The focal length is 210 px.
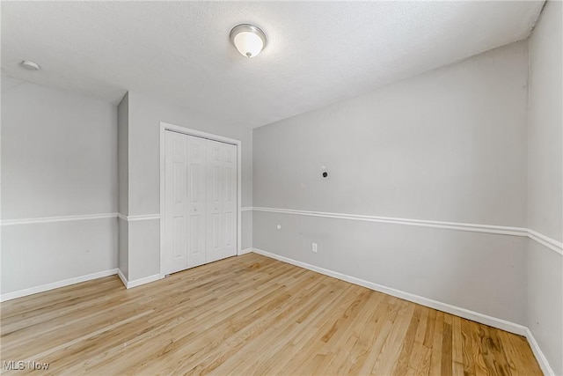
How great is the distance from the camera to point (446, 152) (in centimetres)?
210

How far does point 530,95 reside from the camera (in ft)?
5.49

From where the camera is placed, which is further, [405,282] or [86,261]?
[86,261]

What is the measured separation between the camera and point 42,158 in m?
2.52

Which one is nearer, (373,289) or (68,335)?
(68,335)

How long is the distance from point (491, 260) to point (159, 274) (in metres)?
3.73

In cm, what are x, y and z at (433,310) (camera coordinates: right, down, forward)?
(155, 125, 213)

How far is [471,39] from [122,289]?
14.5 ft

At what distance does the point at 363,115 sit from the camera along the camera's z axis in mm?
2684

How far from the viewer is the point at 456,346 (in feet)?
5.38

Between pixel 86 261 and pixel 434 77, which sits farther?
pixel 86 261

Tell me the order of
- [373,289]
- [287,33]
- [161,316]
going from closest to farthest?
[287,33]
[161,316]
[373,289]

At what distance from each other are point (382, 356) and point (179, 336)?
162 cm

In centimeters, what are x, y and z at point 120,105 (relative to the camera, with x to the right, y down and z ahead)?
(-228, -117, 296)

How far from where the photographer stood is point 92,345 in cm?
164

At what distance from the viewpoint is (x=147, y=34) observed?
5.48 feet

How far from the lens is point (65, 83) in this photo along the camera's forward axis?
8.05 feet

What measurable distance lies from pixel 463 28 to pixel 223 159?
10.8 ft

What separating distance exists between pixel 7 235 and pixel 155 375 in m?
2.52

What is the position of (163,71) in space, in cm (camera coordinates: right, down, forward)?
(-125, -122, 219)

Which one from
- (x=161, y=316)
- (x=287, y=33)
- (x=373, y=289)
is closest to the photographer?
(x=287, y=33)

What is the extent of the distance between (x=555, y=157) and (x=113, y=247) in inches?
182

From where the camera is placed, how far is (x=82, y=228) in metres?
2.78
